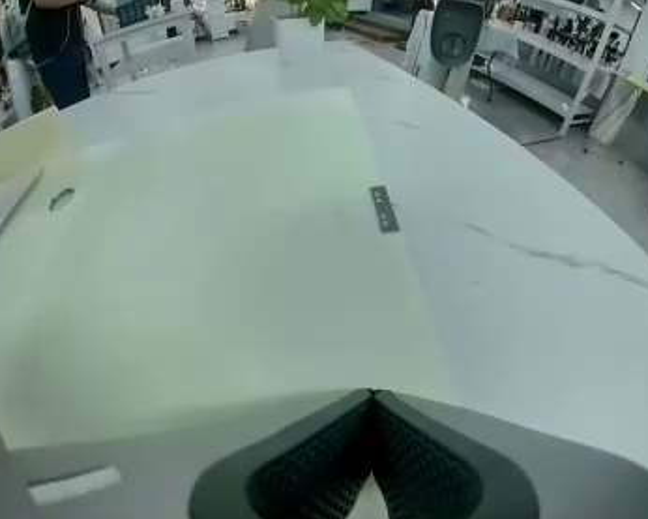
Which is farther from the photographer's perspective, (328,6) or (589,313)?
(328,6)

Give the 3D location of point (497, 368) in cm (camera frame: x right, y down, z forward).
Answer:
(8.3, 5.4, 11.7)

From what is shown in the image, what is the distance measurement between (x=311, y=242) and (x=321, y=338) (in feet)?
0.200

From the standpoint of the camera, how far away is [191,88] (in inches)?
13.90

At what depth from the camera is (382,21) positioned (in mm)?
3874

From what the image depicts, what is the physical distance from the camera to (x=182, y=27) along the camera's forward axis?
128.6 centimetres

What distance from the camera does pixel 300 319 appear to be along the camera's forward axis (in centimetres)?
14.4

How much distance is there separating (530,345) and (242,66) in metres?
0.505

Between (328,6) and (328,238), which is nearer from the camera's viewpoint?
(328,238)

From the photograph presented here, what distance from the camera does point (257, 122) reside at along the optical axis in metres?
0.271

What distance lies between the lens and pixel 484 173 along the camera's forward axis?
0.207m

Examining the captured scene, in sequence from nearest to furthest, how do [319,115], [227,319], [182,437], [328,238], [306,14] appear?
[182,437] < [227,319] < [328,238] < [319,115] < [306,14]

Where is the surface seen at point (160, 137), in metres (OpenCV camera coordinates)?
(-0.176, -0.125, 0.272)

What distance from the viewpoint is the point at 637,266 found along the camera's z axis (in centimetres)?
13.8

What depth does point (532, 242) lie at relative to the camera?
0.160 meters

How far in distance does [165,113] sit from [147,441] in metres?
0.345

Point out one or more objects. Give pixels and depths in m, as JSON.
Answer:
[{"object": "folder", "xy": [188, 255], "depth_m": 0.175}]
